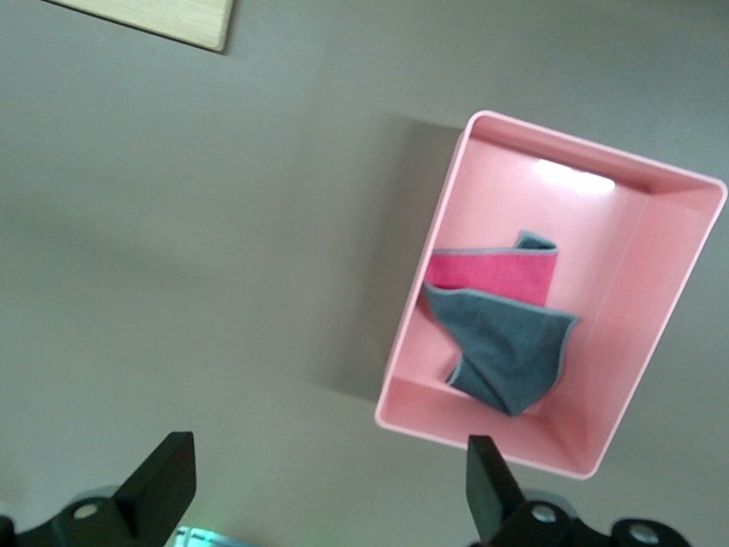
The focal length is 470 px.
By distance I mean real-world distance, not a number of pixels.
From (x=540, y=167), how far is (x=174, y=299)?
445 millimetres

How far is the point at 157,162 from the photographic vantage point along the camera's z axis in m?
0.52

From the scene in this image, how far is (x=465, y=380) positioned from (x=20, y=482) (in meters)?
0.62

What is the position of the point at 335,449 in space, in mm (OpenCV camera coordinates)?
(-38, 227, 596)

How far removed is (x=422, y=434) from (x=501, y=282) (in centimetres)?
19.1

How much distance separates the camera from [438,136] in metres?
0.50

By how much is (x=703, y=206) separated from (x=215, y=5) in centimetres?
50.9

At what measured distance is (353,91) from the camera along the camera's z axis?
49.0 centimetres

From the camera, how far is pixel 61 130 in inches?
20.15

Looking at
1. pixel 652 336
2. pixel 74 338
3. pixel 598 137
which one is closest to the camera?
pixel 652 336

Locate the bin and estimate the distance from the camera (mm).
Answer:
(650, 287), 469 mm

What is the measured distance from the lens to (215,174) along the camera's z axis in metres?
0.52

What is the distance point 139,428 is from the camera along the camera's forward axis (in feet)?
1.97

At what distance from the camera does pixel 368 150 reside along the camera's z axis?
0.51 m

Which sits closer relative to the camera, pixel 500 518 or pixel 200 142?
pixel 500 518

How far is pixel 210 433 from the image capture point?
598 mm

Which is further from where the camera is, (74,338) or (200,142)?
(74,338)

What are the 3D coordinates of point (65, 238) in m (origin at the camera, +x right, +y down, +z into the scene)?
(-0.351, -0.042, 0.542)
